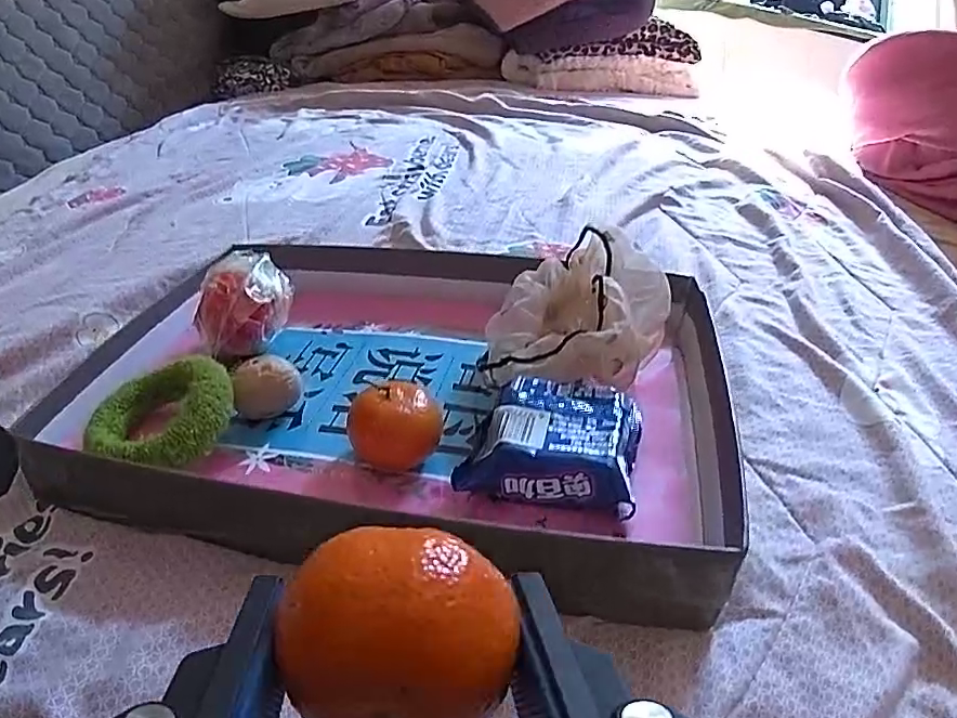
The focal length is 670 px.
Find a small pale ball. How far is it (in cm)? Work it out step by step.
Pixel: (264, 383)
Opposite edges: (263, 353), (272, 420)
Apparent span = sqrt((272 - 263)**2 + (420 - 353)**2) = 68 px
Real span ~ 3.1 cm
Distance from the camera = focal length * real span / apparent span = 670 * 3.1 / 68 = 30.5 cm
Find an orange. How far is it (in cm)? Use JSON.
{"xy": [395, 653], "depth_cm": 9.2}
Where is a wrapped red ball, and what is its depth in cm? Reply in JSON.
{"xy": [240, 307], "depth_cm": 33.7}
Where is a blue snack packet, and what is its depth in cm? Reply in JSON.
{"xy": [553, 457], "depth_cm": 23.9}
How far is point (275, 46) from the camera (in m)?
1.252
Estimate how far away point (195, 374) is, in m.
0.291
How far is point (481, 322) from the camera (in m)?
0.382
